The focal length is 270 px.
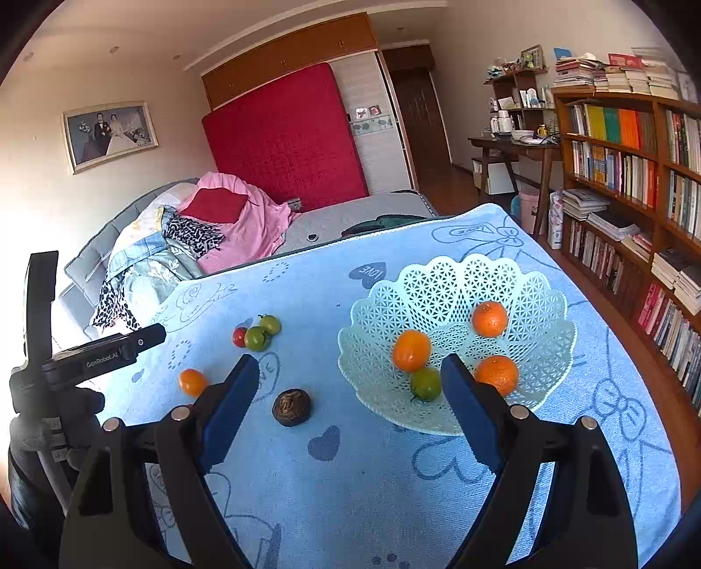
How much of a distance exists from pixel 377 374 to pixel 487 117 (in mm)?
3449

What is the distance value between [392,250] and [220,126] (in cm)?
343.5

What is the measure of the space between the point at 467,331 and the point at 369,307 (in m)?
0.110

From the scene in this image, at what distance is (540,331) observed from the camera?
0.661 feet

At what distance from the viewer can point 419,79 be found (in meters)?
3.967

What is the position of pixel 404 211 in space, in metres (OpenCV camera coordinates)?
(0.372, -0.495, 1.690)

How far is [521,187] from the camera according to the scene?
2.111m

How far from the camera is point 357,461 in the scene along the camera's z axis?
0.634 feet

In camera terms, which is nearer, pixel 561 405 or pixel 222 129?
pixel 561 405

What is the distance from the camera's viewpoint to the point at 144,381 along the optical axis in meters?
0.337

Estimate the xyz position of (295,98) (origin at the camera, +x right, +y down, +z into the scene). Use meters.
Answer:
(-0.590, -2.137, 2.471)

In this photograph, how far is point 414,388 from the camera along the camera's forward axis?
0.696 feet

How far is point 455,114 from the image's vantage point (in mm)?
3478

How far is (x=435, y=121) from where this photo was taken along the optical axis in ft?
14.429

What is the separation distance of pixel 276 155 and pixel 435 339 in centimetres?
316.2

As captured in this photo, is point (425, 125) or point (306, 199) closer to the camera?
point (306, 199)

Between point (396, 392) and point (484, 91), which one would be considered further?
point (484, 91)
